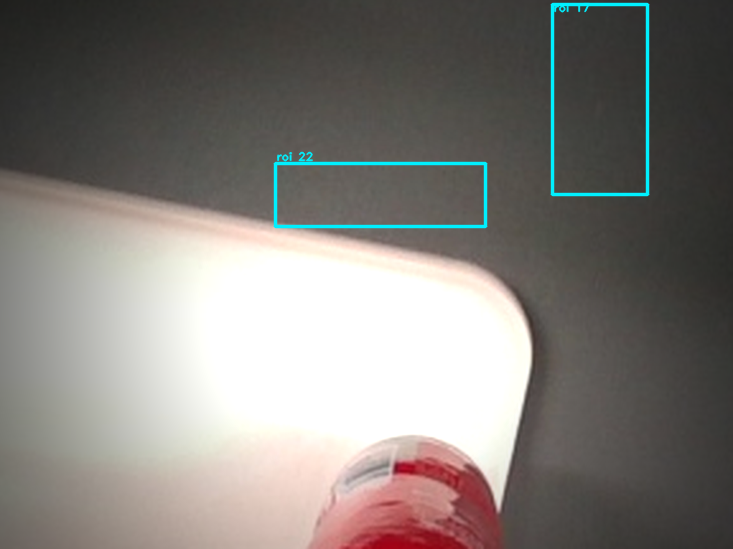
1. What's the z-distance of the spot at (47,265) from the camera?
~39.3 centimetres
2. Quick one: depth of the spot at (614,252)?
~36.5 centimetres
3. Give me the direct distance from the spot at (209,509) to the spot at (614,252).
~18.4 centimetres
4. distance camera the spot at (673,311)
~36.1 centimetres
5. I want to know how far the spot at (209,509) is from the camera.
~38.0 centimetres
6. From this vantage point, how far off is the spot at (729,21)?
~36.3 centimetres
